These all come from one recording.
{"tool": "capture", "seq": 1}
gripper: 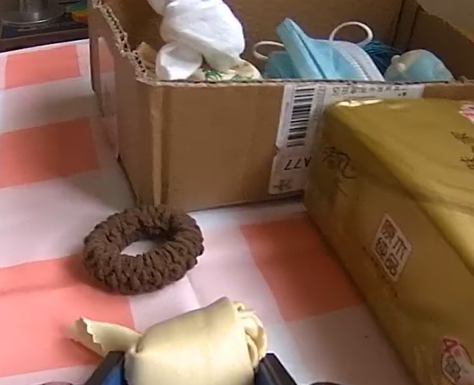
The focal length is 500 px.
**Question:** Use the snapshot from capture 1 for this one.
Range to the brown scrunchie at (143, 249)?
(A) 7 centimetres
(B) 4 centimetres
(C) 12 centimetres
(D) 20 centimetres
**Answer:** D

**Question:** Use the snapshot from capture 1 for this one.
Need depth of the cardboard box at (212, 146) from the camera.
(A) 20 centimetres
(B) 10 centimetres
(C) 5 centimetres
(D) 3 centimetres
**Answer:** A

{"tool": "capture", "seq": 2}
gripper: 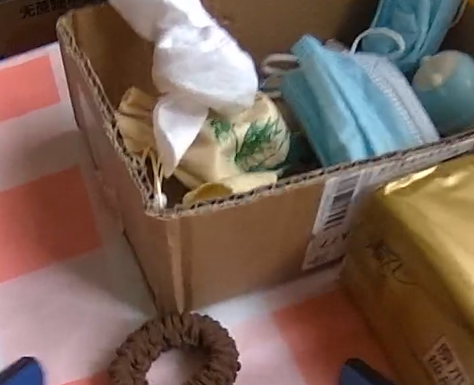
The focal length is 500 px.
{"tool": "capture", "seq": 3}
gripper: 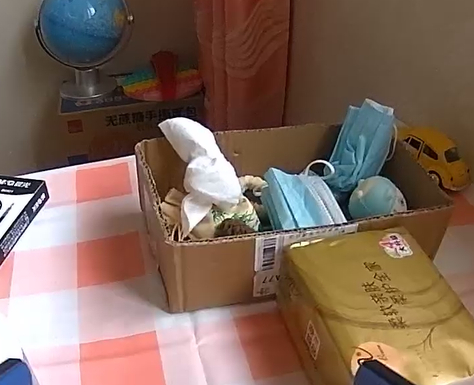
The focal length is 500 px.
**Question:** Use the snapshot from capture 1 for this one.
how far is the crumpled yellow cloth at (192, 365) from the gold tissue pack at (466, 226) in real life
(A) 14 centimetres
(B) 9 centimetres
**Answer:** B

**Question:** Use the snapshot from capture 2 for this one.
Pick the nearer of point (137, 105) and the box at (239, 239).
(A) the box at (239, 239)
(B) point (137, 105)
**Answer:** A

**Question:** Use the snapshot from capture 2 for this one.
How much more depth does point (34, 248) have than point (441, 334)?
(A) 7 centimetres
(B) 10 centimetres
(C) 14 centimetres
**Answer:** A

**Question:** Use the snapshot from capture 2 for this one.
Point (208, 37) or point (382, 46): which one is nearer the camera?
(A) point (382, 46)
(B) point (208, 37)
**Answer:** B

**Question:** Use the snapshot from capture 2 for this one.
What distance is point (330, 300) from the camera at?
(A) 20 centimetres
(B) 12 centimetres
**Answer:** A

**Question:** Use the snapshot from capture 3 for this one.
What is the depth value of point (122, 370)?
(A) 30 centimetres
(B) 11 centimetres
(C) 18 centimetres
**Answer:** A

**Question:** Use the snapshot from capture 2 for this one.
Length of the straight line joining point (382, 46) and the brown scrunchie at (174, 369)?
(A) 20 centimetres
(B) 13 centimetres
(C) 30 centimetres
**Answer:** A

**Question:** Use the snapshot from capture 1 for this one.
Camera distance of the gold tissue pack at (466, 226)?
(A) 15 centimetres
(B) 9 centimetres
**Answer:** A

